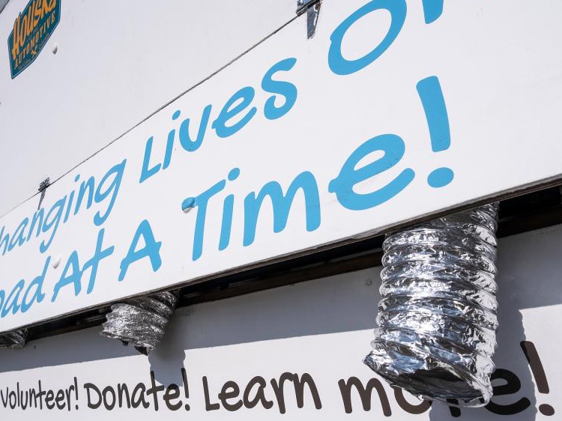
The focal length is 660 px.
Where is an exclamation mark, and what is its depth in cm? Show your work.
Location: (435, 126)
Endpoints: (429, 77), (443, 186)
Size in pixels = √((443 − 429)² + (186 − 77)²) = 110 px
Real size ≈ 10.0 cm
Distance = focal length × real size ÷ size in pixels = 660 × 10.0 ÷ 110 = 60.0 cm
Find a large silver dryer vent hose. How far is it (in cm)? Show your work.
Location: (439, 309)
Endpoints: (431, 398), (449, 216)
Size in pixels = √((449 − 431)² + (398 − 216)²) = 183 px
Real size ≈ 15.5 cm
Distance = focal length × real size ÷ size in pixels = 660 × 15.5 ÷ 183 = 55.9 cm
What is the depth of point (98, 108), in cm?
120.4
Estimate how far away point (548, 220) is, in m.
0.600
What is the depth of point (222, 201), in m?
0.784
